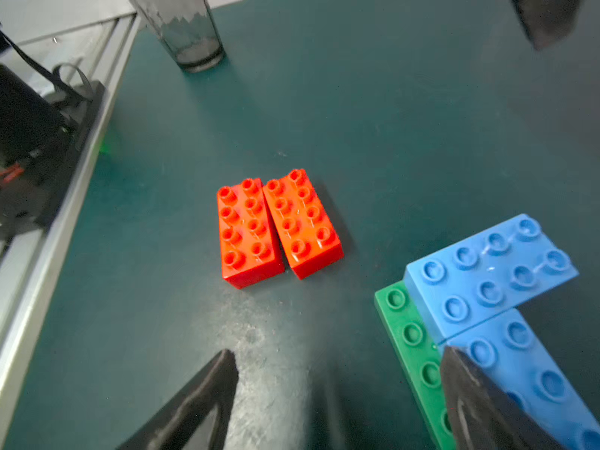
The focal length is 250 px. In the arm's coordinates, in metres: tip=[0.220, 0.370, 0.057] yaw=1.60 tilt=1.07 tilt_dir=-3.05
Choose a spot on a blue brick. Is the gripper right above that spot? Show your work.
Blue brick: at (482, 275)
Where the gripper would land: (338, 379)
Offset right in the image ≈ 0.067 m
Offset up in the image ≈ 0.034 m
Image right, in the arm's axes = (cos(yaw), sin(yaw)) = (cos(1.60), sin(1.60)) = (-0.029, 1.000)
Image up, in the arm's axes = (-sin(yaw), cos(yaw)) = (-1.000, -0.029)
Move = offset right * image right + offset up * image up = 0.067 * (-0.029, 1.000) + 0.034 * (-1.000, -0.029) = (-0.036, 0.066) m
Goal = tip + move = (0.220, 0.370) + (-0.036, 0.066) = (0.184, 0.436) m
Distance to move = sqrt((-0.036)^2 + 0.066^2) = 0.075 m
Lined up (within 0.02 m)? 0.075 >= 0.02, so no
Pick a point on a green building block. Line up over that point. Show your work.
Green building block: at (420, 358)
Where the gripper would land: (338, 379)
Offset right in the image ≈ 0.038 m
Offset up in the image ≈ 0.006 m
Image right, in the arm's axes = (cos(yaw), sin(yaw)) = (cos(1.60), sin(1.60)) = (-0.029, 1.000)
Image up, in the arm's axes = (-sin(yaw), cos(yaw)) = (-1.000, -0.029)
Move = offset right * image right + offset up * image up = 0.038 * (-0.029, 1.000) + 0.006 * (-1.000, -0.029) = (-0.007, 0.038) m
Goal = tip + move = (0.220, 0.370) + (-0.007, 0.038) = (0.213, 0.408) m
Distance to move = sqrt((-0.007)^2 + 0.038^2) = 0.039 m
Lined up before moving (within 0.02 m)? 0.039 >= 0.02, so no
